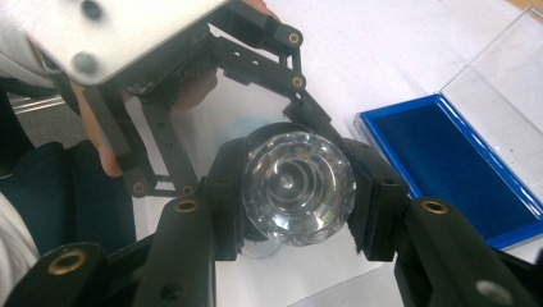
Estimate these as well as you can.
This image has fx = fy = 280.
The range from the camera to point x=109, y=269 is 6.2 cm.
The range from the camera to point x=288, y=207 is 8.5 cm.
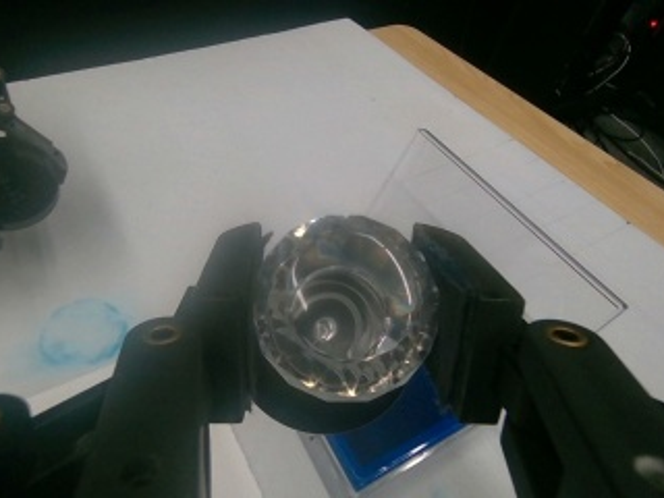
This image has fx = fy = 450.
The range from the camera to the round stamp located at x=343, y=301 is 8.7 cm.
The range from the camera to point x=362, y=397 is 8.1 cm.
